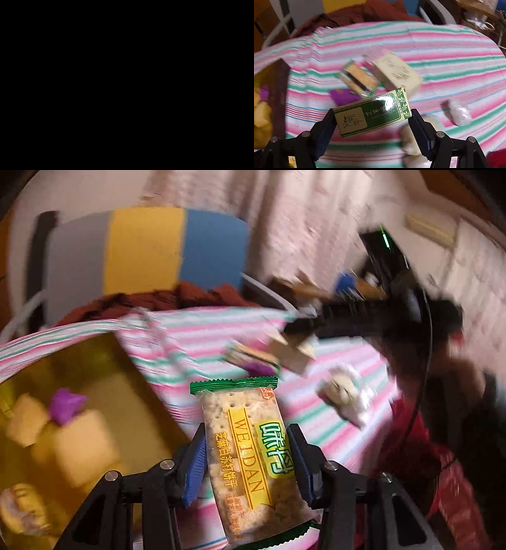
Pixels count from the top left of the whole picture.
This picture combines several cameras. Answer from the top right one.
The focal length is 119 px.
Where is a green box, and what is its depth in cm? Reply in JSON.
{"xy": [373, 114], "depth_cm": 10.1}
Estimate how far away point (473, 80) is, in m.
0.239
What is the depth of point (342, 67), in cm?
31.5
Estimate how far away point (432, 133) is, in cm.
7.1
